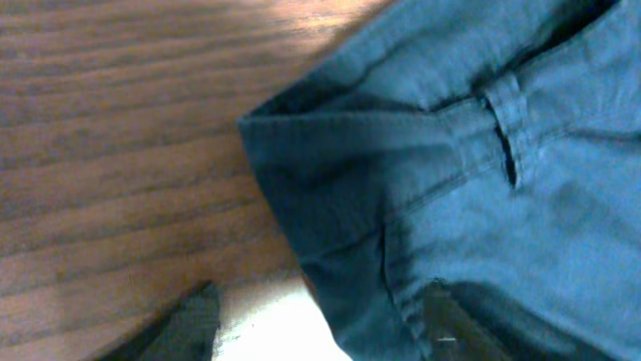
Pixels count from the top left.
The estimated depth of the spot at pixel column 57, row 173 from the camera is 87 millimeters.
The distance between the lens and the spot at pixel column 620, row 267 is 128 millimeters.
The 3D distance between the spot at pixel column 620, row 267 and the spot at pixel column 489, row 19 comes to 110 millimeters.
Going straight from the spot at pixel column 110, row 212 to the spot at pixel column 252, row 175 covers 41 millimeters.
The distance from the camera to the spot at pixel column 110, row 212 comes out to 91 millimeters.
Taking depth into account, the spot at pixel column 86, row 334 and the spot at pixel column 57, row 173 are 45 millimeters apart.
